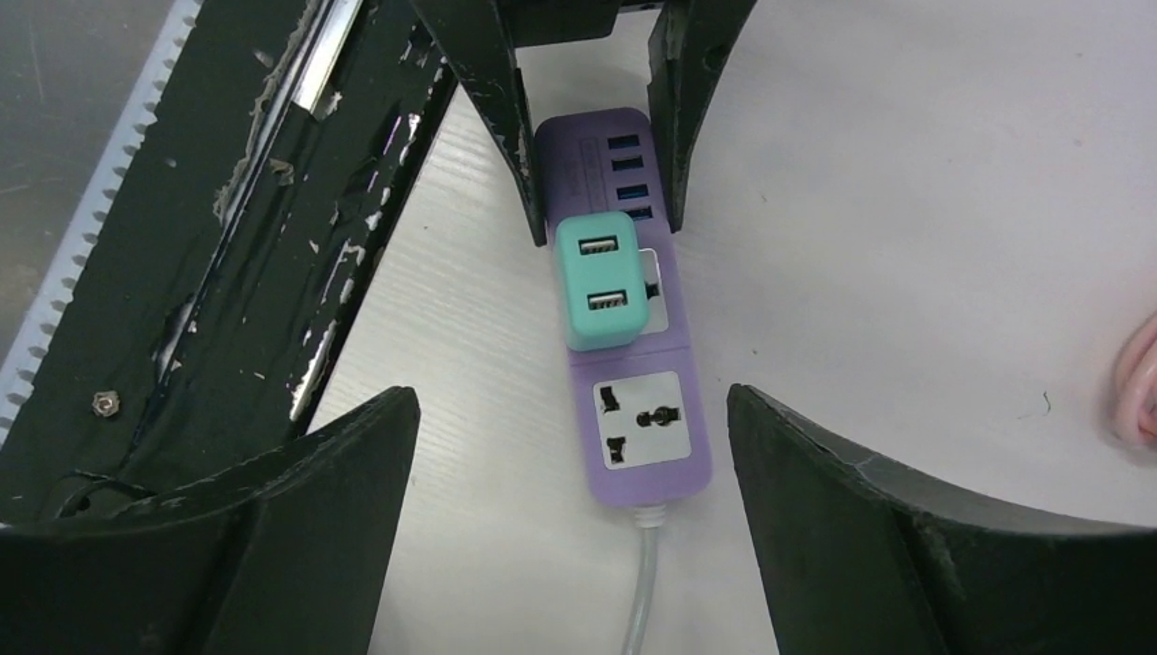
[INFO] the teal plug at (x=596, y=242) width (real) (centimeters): 2.6
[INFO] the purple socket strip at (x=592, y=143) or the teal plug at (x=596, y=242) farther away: purple socket strip
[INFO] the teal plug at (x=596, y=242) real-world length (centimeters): 4.2
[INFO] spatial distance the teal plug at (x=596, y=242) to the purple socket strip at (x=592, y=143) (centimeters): 7.0
